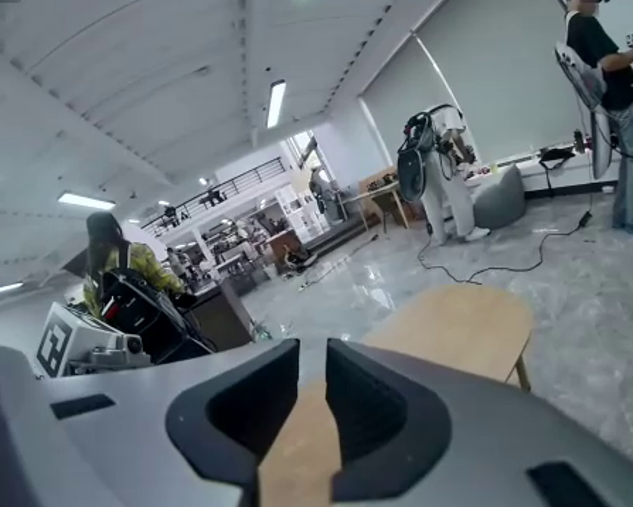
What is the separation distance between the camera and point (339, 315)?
82.28 inches

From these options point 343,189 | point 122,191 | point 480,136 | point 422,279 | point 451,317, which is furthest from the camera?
point 343,189

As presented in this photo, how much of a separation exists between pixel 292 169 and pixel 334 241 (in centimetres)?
191.8

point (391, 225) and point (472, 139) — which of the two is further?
point (391, 225)

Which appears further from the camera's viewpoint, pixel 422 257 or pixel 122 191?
pixel 122 191

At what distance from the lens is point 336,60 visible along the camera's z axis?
266.4cm

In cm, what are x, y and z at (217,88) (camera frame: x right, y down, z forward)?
(-136.4, -224.4, 230.0)

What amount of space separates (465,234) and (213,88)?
3565 mm

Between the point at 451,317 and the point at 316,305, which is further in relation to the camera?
the point at 316,305

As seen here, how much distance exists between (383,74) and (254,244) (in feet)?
13.958

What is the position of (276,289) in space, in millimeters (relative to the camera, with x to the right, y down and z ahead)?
(-724, 666, 3882)

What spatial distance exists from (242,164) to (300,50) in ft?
9.515

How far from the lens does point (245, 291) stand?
4.753 metres

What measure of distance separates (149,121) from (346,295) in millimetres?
3463

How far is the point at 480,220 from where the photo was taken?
71.74 inches

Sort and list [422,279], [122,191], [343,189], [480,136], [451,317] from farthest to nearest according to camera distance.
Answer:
[343,189] → [122,191] → [480,136] → [422,279] → [451,317]

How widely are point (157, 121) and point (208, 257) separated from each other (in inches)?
118.52

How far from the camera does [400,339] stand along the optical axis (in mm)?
720

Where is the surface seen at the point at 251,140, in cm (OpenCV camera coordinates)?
(-145.9, -250.5, 430.1)

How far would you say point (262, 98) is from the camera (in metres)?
2.930

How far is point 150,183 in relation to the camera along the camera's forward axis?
3842 millimetres

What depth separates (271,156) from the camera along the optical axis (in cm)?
464.7

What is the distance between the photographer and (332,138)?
15.435ft
